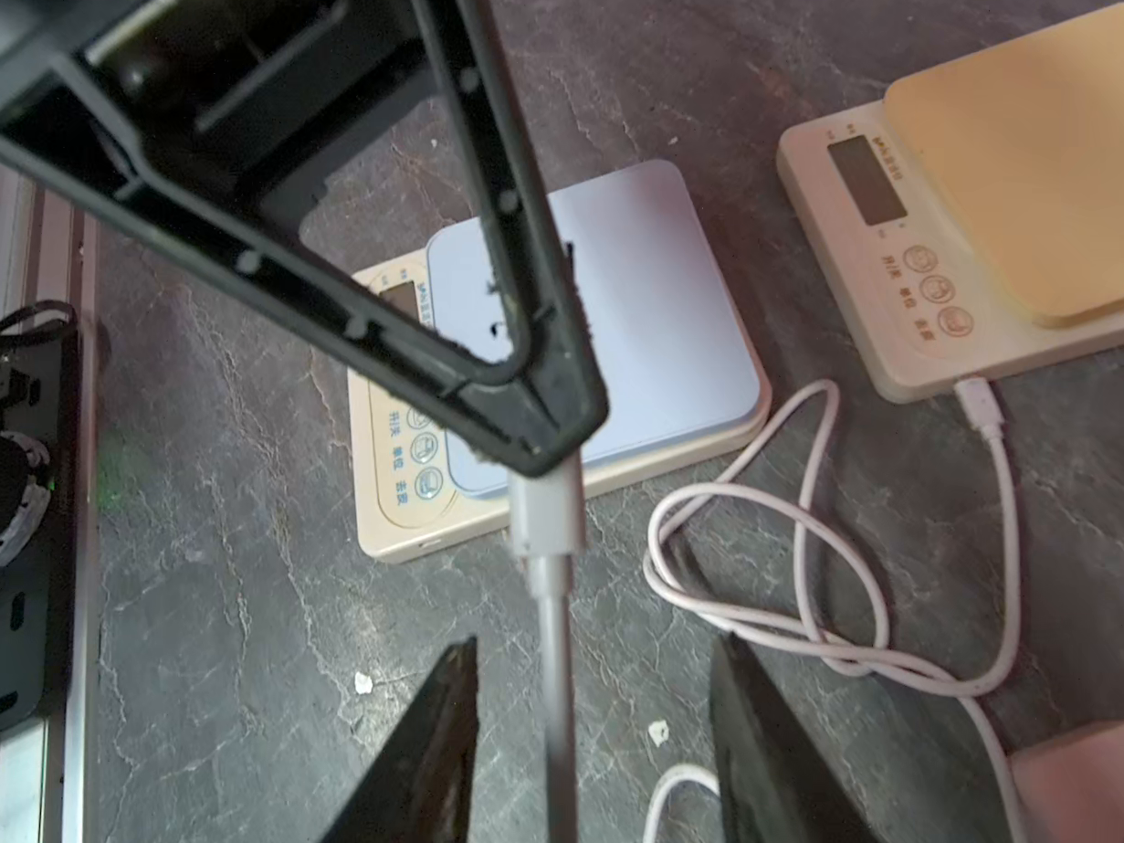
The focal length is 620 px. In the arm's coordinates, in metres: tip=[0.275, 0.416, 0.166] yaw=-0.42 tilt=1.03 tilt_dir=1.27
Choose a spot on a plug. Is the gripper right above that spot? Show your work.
Plug: pixel (546, 502)
Where the gripper would land: (585, 684)
Error right in the picture ≈ -0.001 m
Error up in the picture ≈ 0.018 m
Picture right, in the arm's axes = (cos(yaw), sin(yaw)) = (cos(-0.42), sin(-0.42)) = (0.913, -0.408)
Picture up, in the arm's axes = (-sin(yaw), cos(yaw)) = (0.408, 0.913)
Move = error right × picture right + error up × picture up = -0.001 × (0.913, -0.408) + 0.018 × (0.408, 0.913) = (0.006, 0.017) m
Goal = tip + move = (0.275, 0.416) + (0.006, 0.017) = (0.281, 0.433) m
Length of the move = √(0.006² + 0.017²) = 0.018 m
Lined up (within 0.02 m)? 0.018 < 0.02, so yes
